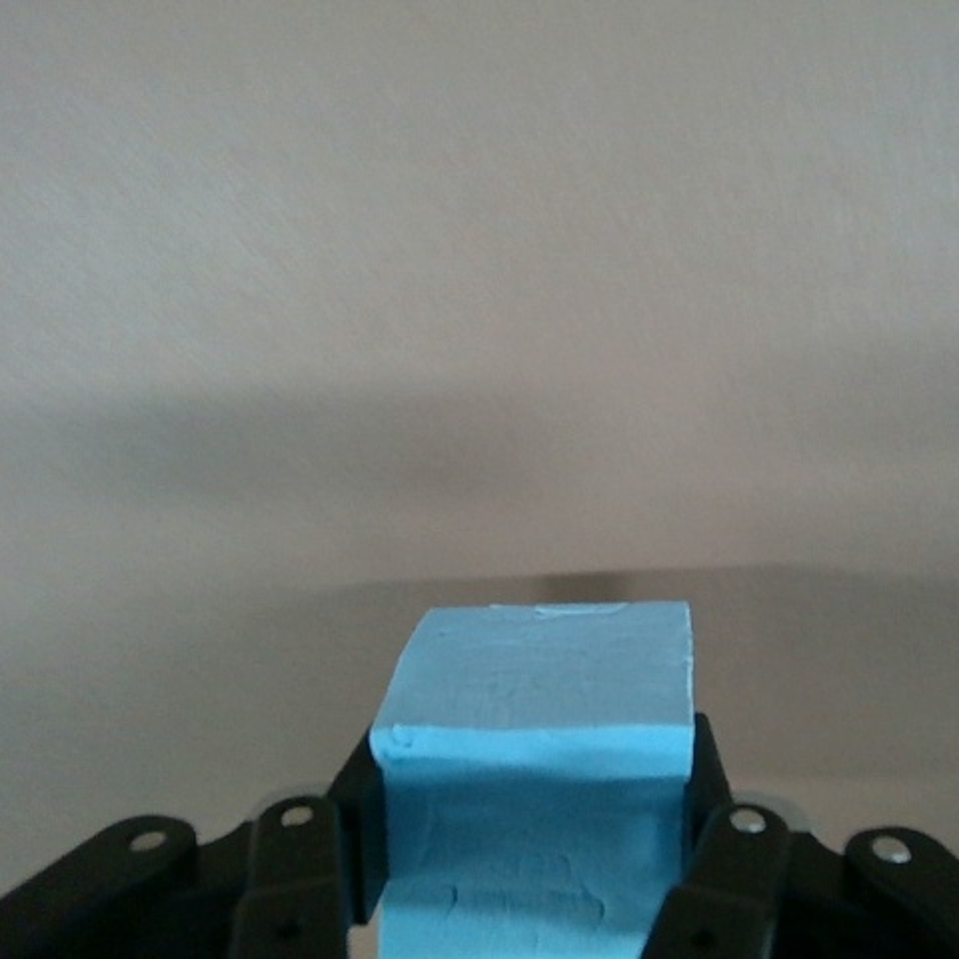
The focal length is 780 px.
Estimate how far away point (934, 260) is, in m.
0.192
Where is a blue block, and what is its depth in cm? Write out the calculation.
Pixel: (534, 724)
Endpoints: (386, 781), (686, 781)
Size in the image = 686 - 386 = 300 px
Actual size: about 5.2 cm
Depth = focal length * actual size / size in the image = 780 * 5.2 / 300 = 13.5 cm
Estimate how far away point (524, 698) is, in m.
0.141
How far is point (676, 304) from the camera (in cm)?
19.8
